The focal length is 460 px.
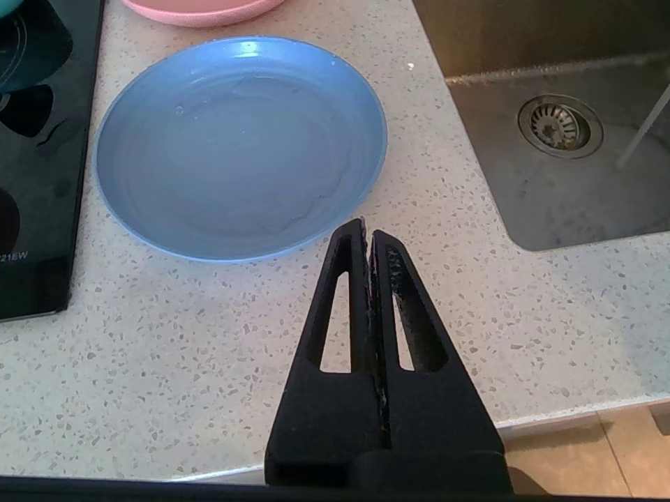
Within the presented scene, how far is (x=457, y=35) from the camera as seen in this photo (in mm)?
652

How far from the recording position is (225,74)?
0.391 metres

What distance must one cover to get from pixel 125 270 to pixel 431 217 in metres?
0.217

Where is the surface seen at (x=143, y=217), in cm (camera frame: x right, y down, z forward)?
(-13.4, -2.3, 31.1)

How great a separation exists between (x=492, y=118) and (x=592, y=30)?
0.204 metres

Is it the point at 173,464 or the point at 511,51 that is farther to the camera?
the point at 511,51

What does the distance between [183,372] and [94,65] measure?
0.303m

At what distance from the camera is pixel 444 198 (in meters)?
0.334

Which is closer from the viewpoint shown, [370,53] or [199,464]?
[199,464]

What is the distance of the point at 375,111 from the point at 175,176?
0.159 meters

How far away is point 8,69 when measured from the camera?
0.399 m

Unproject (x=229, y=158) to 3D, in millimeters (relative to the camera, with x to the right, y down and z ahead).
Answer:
(-82, -72, 353)

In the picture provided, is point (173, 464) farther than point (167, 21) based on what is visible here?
No

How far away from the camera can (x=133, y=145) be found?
345 mm

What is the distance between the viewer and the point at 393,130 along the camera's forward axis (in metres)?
0.367

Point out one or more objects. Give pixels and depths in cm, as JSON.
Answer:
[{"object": "blue plate", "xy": [237, 146], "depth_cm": 35.9}]

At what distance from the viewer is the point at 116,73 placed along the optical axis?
0.400 metres

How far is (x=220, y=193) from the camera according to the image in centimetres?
33.6
